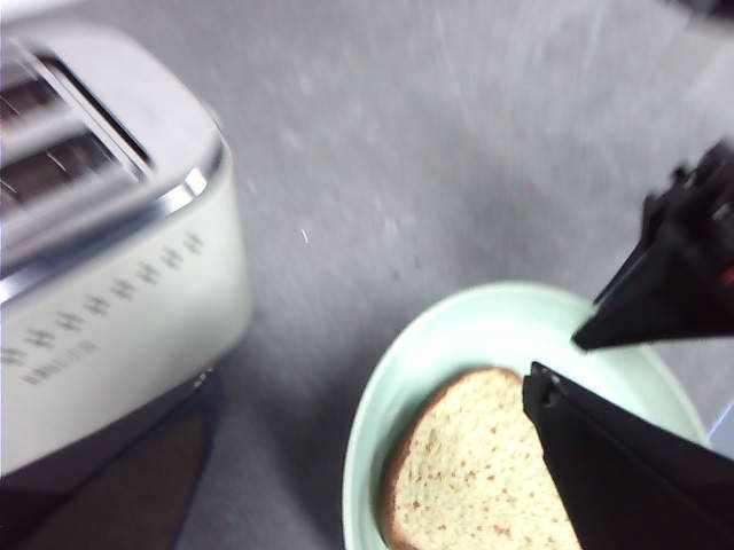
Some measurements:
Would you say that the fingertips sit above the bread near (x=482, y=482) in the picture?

yes

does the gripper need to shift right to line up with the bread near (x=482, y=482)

yes

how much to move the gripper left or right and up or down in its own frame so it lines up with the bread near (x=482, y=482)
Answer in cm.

right: 5.1 cm, down: 11.0 cm

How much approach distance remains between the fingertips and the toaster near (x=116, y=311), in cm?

approximately 11.9 cm

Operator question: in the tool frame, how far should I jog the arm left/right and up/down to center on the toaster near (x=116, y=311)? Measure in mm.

left: 127 mm, down: 34 mm

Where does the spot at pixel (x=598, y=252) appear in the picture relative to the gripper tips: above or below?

above

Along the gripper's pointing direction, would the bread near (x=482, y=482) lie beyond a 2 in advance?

yes

